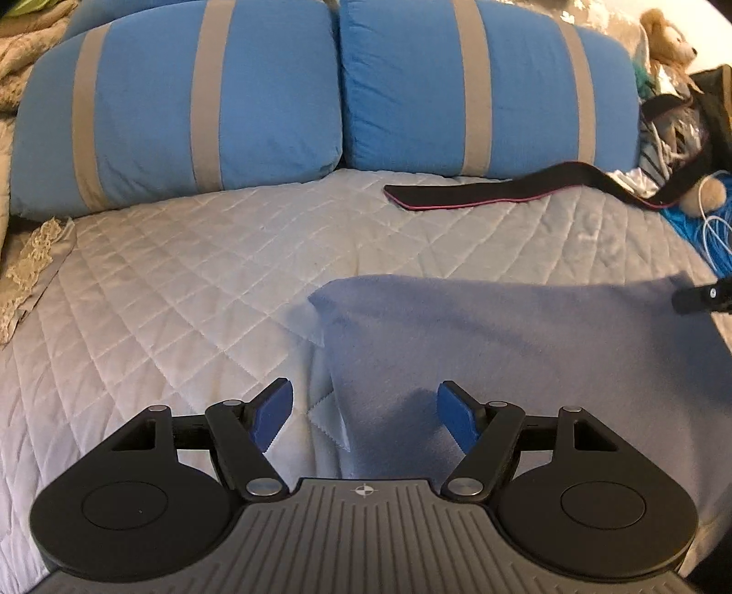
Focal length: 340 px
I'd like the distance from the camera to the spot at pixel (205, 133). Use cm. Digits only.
39.1
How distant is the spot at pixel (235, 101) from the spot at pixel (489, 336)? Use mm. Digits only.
437
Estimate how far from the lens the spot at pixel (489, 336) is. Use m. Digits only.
0.163
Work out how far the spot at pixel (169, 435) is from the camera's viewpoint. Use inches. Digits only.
2.9
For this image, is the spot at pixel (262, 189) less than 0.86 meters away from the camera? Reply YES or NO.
YES
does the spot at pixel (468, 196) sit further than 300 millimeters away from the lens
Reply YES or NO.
YES
